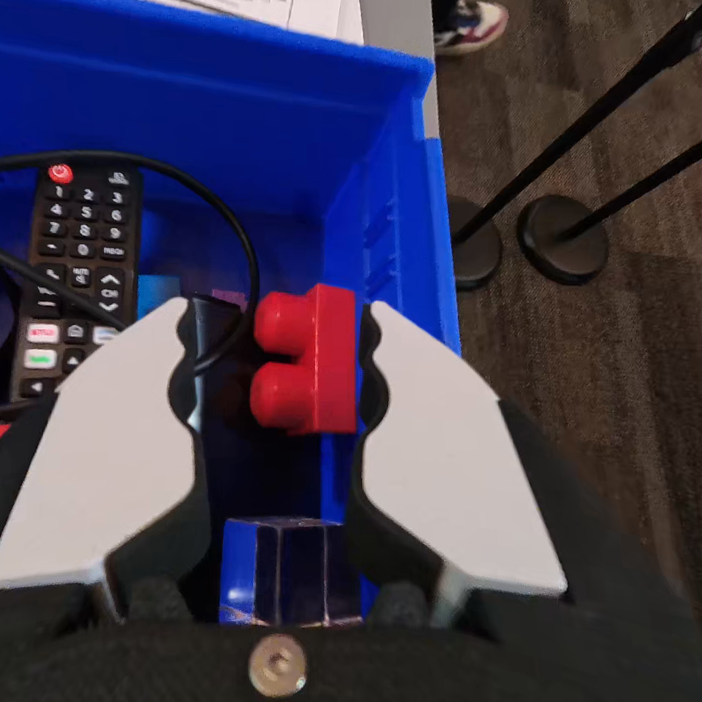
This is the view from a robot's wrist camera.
Question: what depth is pixel (499,376) at
A: 116.8 centimetres B: 56.0 centimetres C: 243.5 centimetres
Answer: A

Question: what depth is pixel (541,321) at
A: 264.2 centimetres B: 124.9 centimetres
Answer: B

Question: what depth is pixel (605,411) at
A: 210.3 centimetres B: 357.3 centimetres C: 123.8 centimetres
Answer: C

Question: what depth is pixel (11,524) at
A: 9.8 centimetres B: 6.3 centimetres
Answer: B

Question: what depth is pixel (3,512) at
A: 10.3 centimetres B: 16.7 centimetres C: 6.4 centimetres D: 26.9 centimetres
Answer: C

Question: what depth is pixel (304,201) at
A: 17.8 centimetres B: 35.6 centimetres C: 25.2 centimetres
Answer: C

Question: What's the straight distance from pixel (541,321) over to pixel (304,201)?
A: 110.3 centimetres B: 54.4 centimetres
Answer: A

